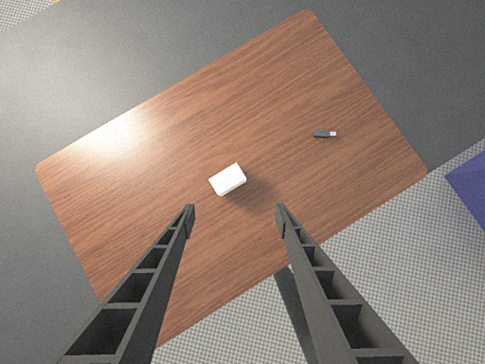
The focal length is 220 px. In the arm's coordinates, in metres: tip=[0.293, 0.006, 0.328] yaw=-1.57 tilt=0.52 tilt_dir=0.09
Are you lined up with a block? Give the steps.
Block: pixel (227, 179)
Where the gripper would land: (243, 208)
Offset right in the image ≈ -0.026 m
Offset up in the image ≈ 0.050 m
Image right, in the arm's axes = (cos(yaw), sin(yaw)) = (cos(-1.57), sin(-1.57)) = (0.001, -1.000)
Image up, in the arm's axes = (-sin(yaw), cos(yaw)) = (1.000, 0.001)
Move = offset right * image right + offset up * image up = -0.026 * (0.001, -1.000) + 0.050 * (1.000, 0.001) = (0.050, 0.026) m
New position = tip + move = (0.293, 0.006) + (0.050, 0.026) = (0.343, 0.032) m
Distance to move = sqrt(0.050^2 + 0.026^2) = 0.056 m
Lined up (within 0.02 m)? 0.056 >= 0.02, so no
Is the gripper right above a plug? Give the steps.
Plug: pixel (322, 134)
Where the gripper would land: (243, 208)
Offset right in the image ≈ 0.155 m
Offset up in the image ≈ 0.143 m
Image right, in the arm's axes = (cos(yaw), sin(yaw)) = (cos(-1.57), sin(-1.57)) = (0.001, -1.000)
Image up, in the arm's axes = (-sin(yaw), cos(yaw)) = (1.000, 0.001)
Move = offset right * image right + offset up * image up = 0.155 * (0.001, -1.000) + 0.143 * (1.000, 0.001) = (0.143, -0.155) m
New position = tip + move = (0.293, 0.006) + (0.143, -0.155) = (0.436, -0.149) m
Distance to move = sqrt(0.143^2 + (-0.155)^2) = 0.211 m
Lined up (within 0.02 m)? 0.211 >= 0.02, so no
